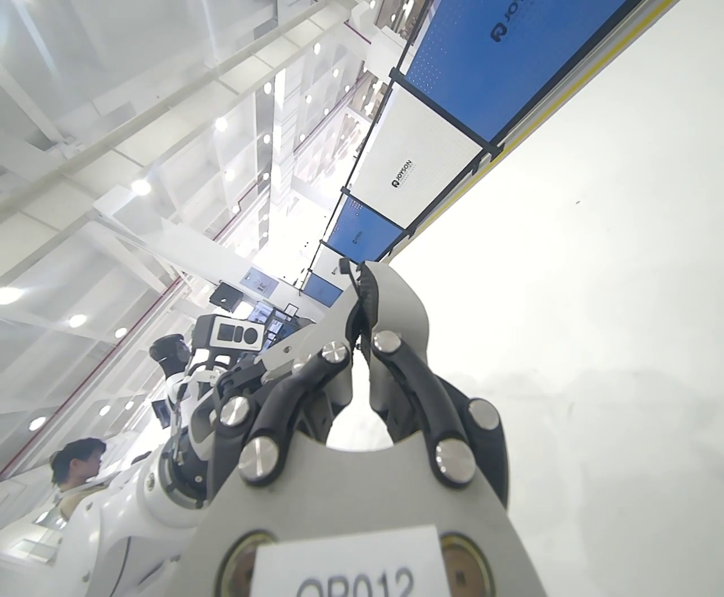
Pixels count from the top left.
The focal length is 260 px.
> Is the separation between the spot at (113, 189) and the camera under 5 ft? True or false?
False
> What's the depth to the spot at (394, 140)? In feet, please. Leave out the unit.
7.3
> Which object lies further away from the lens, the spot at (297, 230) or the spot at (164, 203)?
spot at (297, 230)
